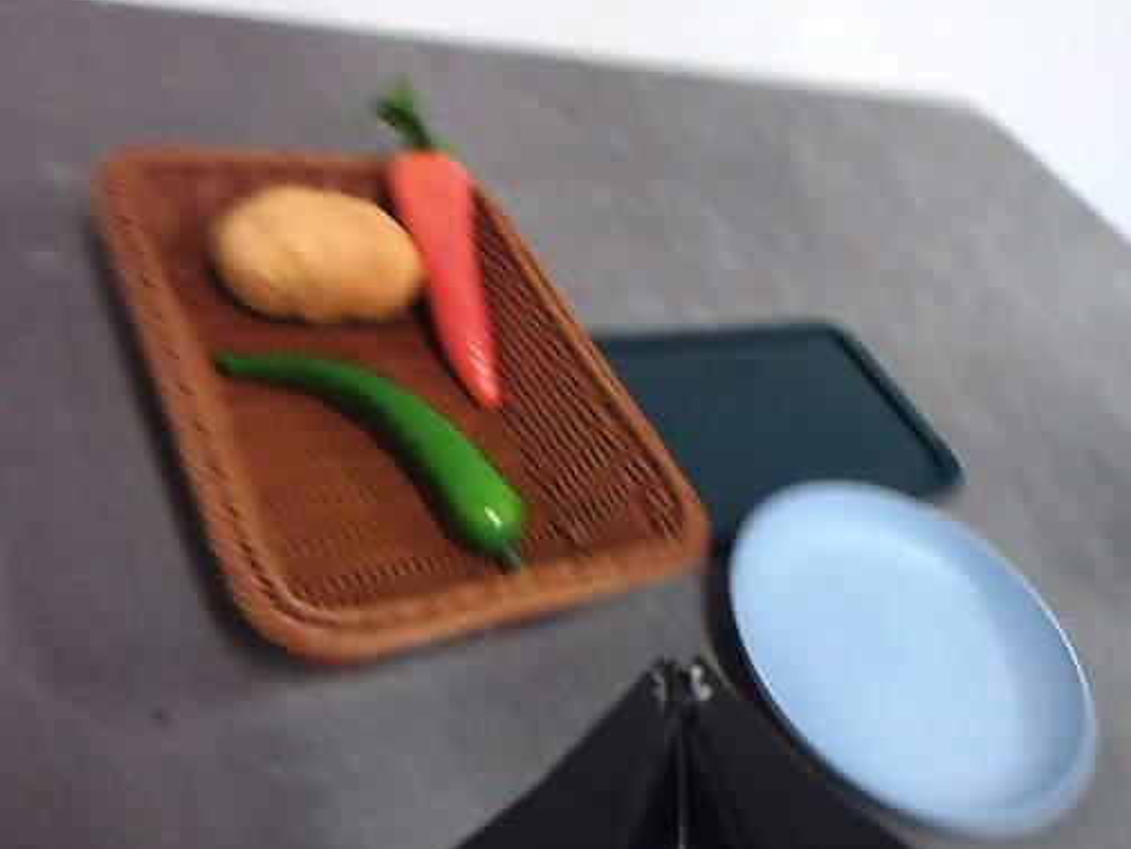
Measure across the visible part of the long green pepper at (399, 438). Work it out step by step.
Real size ≈ 14.0 cm
Edges: (281, 353), (525, 530)
Size in pixels = √((525 − 281)² + (530 − 353)²) = 301 px
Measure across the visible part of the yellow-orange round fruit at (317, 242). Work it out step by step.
Real size ≈ 6.3 cm
Edges: (310, 321), (323, 187)
Size in pixels = √((323 − 310)² + (321 − 187)²) = 135 px
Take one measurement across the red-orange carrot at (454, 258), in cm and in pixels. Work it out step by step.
Real size ≈ 17.1 cm
Edges: (397, 85), (502, 400)
Size in pixels = √((502 − 397)² + (400 − 85)²) = 332 px
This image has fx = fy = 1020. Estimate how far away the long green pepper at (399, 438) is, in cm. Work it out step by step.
Depth = focal length × real size / size in pixels = 1020 × 14.0 / 301 = 47.4 cm
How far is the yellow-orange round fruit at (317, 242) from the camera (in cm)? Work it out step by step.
Depth = focal length × real size / size in pixels = 1020 × 6.3 / 135 = 47.6 cm
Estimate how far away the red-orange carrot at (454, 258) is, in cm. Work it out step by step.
Depth = focal length × real size / size in pixels = 1020 × 17.1 / 332 = 52.5 cm
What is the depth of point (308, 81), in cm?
68.0
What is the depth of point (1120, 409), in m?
0.81
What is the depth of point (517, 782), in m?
0.40
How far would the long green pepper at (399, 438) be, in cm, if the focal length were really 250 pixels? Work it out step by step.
Depth = focal length × real size / size in pixels = 250 × 14.0 / 301 = 11.6 cm
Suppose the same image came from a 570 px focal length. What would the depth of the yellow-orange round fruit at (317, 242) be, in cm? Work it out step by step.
Depth = focal length × real size / size in pixels = 570 × 6.3 / 135 = 26.6 cm
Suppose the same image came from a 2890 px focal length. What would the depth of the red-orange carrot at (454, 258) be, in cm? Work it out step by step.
Depth = focal length × real size / size in pixels = 2890 × 17.1 / 332 = 148.9 cm
